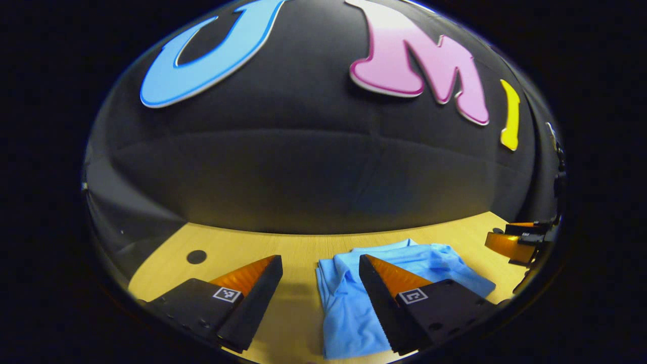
- Between pixel (x=419, y=88) and pixel (x=274, y=207), how much farther out is the latter, in inches?
- About 4.5 inches
- What's the depth to the wooden bench @ (x=298, y=242), in inches?
- About 12.5 inches
- Pixel (x=417, y=217) is how far from the camera, in inches?
- About 12.9 inches
